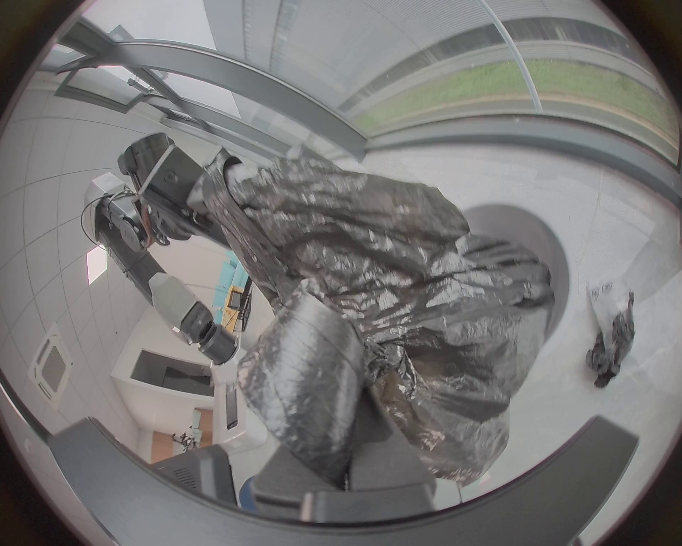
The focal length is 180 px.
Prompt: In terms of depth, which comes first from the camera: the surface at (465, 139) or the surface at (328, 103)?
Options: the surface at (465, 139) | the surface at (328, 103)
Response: the surface at (465, 139)

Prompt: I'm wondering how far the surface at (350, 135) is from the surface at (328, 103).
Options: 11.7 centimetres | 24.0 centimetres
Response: 24.0 centimetres

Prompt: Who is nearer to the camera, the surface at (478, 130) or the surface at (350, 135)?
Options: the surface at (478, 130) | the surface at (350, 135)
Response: the surface at (478, 130)

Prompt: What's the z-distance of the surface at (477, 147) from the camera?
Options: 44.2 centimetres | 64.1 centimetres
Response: 44.2 centimetres

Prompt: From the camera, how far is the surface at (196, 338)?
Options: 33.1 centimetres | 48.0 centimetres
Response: 33.1 centimetres

